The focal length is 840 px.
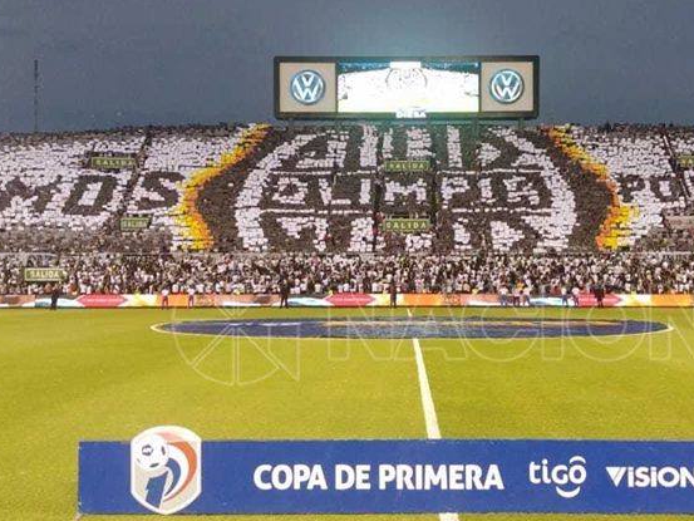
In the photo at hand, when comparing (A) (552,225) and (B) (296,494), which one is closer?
(B) (296,494)

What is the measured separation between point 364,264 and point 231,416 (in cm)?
3863

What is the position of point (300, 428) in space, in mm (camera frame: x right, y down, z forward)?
(-666, 2453, 12435)

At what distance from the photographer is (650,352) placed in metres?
22.1

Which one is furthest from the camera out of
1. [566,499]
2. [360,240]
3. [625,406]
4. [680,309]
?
[360,240]

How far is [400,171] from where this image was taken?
68132 mm

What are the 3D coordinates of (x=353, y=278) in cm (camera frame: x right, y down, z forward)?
(40, 102, 4955)

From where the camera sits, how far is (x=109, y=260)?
54.4m

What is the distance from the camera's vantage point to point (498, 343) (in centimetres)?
2503

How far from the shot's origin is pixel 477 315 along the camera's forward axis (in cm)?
3816

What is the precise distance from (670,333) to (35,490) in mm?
23264

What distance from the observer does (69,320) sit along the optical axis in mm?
36537

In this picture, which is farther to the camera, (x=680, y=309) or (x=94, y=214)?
(x=94, y=214)

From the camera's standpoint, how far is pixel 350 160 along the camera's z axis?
7022cm

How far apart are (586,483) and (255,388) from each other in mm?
9510

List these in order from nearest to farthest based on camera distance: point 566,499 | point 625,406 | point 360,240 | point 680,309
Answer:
point 566,499
point 625,406
point 680,309
point 360,240

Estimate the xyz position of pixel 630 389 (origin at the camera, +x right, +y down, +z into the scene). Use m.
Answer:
(5.41, 2.47, 15.79)

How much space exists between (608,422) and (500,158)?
59.2 meters

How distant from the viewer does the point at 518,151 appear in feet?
233

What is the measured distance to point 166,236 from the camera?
59.9 metres

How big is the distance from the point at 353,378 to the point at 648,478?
9.98 m

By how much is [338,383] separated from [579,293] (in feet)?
105
